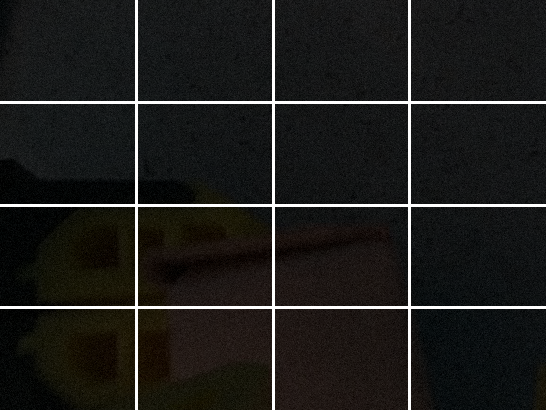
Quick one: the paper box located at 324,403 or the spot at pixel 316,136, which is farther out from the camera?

Looks like the spot at pixel 316,136.

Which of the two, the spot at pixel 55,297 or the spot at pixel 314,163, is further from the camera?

Probably the spot at pixel 314,163.

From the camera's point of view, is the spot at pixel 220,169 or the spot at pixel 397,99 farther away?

That would be the spot at pixel 220,169.

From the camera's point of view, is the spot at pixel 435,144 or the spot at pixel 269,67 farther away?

The spot at pixel 269,67 is more distant.

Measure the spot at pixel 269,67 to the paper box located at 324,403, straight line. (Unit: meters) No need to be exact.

I'd say 0.15 m.

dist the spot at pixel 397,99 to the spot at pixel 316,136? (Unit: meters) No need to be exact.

approx 0.03 m

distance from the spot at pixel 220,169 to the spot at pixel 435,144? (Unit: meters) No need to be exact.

They're about 0.08 m apart.

